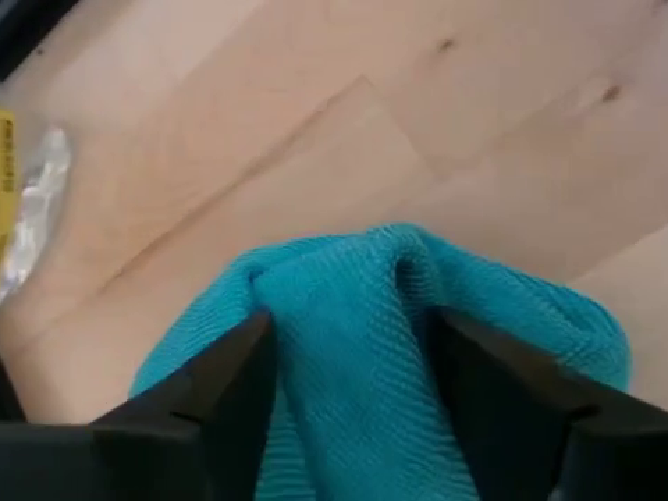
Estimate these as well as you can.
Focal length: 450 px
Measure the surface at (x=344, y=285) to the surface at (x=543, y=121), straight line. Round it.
Close to 8 centimetres.
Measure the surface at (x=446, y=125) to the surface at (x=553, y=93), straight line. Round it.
Close to 3 centimetres.
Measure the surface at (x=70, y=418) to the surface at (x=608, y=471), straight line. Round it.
Close to 19 centimetres.
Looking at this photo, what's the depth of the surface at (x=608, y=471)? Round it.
Close to 5 centimetres.
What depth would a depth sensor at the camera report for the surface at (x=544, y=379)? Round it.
Roughly 7 centimetres from the viewpoint.
